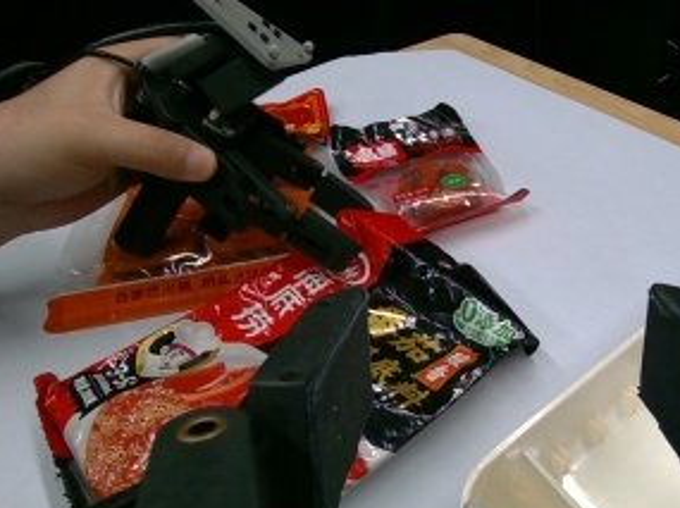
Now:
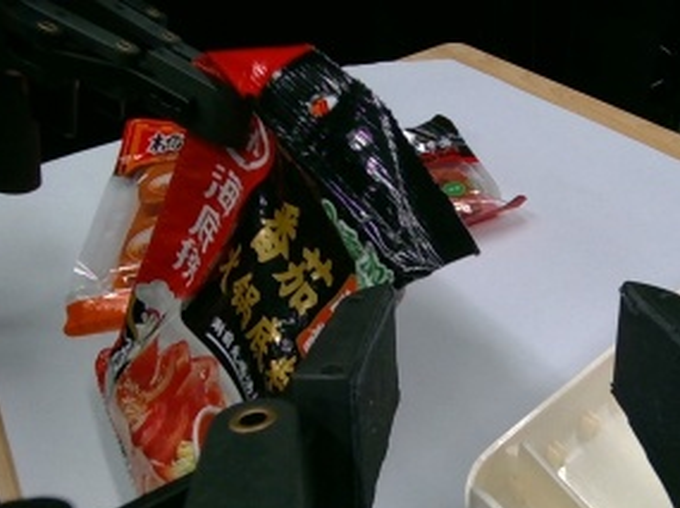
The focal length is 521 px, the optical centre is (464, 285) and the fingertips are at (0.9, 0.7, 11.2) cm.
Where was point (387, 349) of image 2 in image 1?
[356, 352]
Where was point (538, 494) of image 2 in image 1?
[540, 505]
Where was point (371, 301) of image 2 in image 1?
[339, 304]
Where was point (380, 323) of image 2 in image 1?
[347, 326]
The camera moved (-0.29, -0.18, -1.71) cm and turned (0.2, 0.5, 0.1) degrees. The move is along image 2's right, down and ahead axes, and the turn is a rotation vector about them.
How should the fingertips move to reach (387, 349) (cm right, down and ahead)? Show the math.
Same point in image 1: (356, 352)
Lens distortion: small
Without the rotation = (356, 352) rotated by (-0.2, -0.5, -0.1) degrees = (351, 354)
Parallax in x = 351 - 387 = -36 px
Pixels from centre = 351 - 464 = -113 px
Depth = (focal length · move right - pixels from centre · move ahead) / parallax = (521 · (-0.29) - (-113) · (-1.71)) / (-36) = (-151.09 - 193.23) / (-36) = -344.32 / (-36) = 9.6 cm
Right of the camera = (x - centre x) · depth / focal length = (387 - 464) · 9.6 / 521 = -1.4 cm
Down from the camera = (y - centre y) · depth / focal length = (349 - 285) · 9.6 / 521 = 1.2 cm
Offset = (right, down, depth) - fingertips = (-1.4, 1.2, 9.6) - (0.9, 0.7, 11.2) = (-2.3, 0.5, -1.6) cm
Between the fingers? maybe
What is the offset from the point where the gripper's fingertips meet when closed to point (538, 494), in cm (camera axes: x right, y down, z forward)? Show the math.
Same point in image 1: (540, 505)
Lens distortion: small
Without the rotation = (540, 505) rotated by (-0.2, -0.5, -0.1) degrees = (536, 507)
Parallax in y = 507 - 494 = 13 px
Pixels from centre = 507 - 285 = 222 px
Depth = (focal length · move down - pixels from centre · move ahead) / parallax = (521 · (-0.18) - 222 · (-1.71)) / 13 = (-93.78 - (-379.62)) / 13 = 285.84 / 13 = 22.0 cm
Right of the camera = (x - centre x) · depth / focal length = (538 - 464) · 22.0 / 521 = 3.1 cm
Down from the camera = (y - centre y) · depth / focal length = (494 - 285) · 22.0 / 521 = 8.8 cm
Offset = (right, down, depth) - fingertips = (3.1, 8.8, 22.0) - (0.9, 0.7, 11.2) = (2.2, 8.1, 10.8) cm
Between the fingers? no
